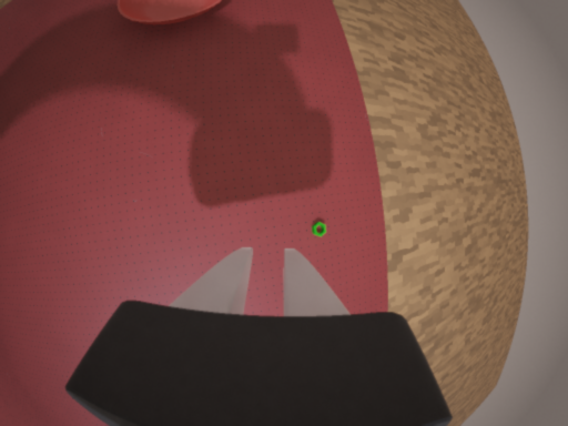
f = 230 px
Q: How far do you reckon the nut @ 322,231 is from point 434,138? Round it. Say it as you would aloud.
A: One hundred seventy centimetres.
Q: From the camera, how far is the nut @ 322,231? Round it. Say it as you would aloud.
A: Twenty-three centimetres.
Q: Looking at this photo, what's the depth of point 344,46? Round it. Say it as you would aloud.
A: Twenty-six centimetres.
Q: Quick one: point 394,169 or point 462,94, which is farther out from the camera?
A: Point 462,94.
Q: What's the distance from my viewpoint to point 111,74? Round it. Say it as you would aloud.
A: Seventeen centimetres.
